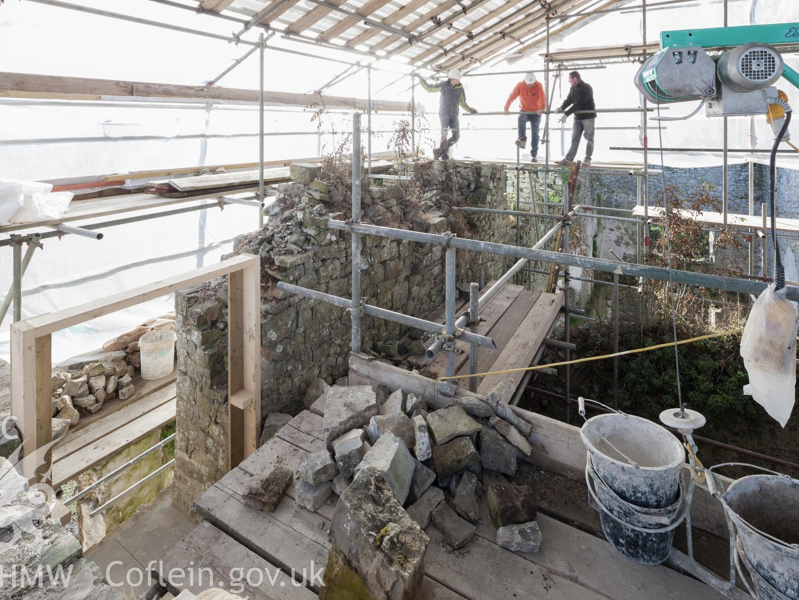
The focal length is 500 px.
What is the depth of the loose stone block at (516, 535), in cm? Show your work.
Endpoints: (496, 537), (542, 537)
Physical span ≈ 18.5 cm
Span in pixels = 542 - 496 = 46 px
Depth = focal length × physical span / span in pixels = 500 × 18.5 / 46 = 201.1 cm
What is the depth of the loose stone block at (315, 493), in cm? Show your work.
Endpoints: (295, 493), (332, 493)
Physical span ≈ 17.0 cm
Span in pixels = 332 - 295 = 37 px
Depth = focal length × physical span / span in pixels = 500 × 17.0 / 37 = 229.7 cm
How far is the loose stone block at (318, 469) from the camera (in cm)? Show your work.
Endpoints: (299, 475), (335, 462)
Physical span ≈ 17.7 cm
Span in pixels = √((335 - 299)² + (475 - 462)²) = 38 px
Depth = focal length × physical span / span in pixels = 500 × 17.7 / 38 = 232.9 cm
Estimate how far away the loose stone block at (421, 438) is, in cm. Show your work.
Endpoints: (420, 414), (423, 461)
Physical span ≈ 21.9 cm
Span in pixels = √((423 - 420)² + (461 - 414)²) = 47 px
Depth = focal length × physical span / span in pixels = 500 × 21.9 / 47 = 233.0 cm
